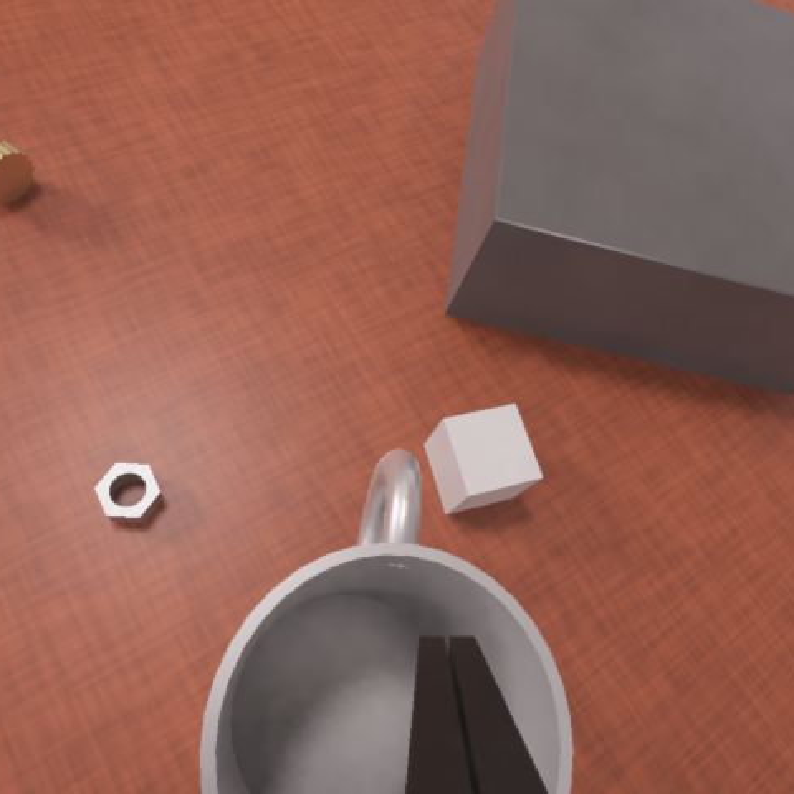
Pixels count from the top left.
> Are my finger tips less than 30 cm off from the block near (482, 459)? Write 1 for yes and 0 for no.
1
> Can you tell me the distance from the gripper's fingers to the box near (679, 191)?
Approximately 22.0 cm.
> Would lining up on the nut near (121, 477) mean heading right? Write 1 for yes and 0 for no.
0
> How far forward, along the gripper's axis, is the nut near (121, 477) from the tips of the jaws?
Approximately 11.9 cm.
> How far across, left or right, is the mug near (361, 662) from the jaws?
Left: 2.0 cm.
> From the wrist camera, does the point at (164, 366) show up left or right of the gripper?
Left.
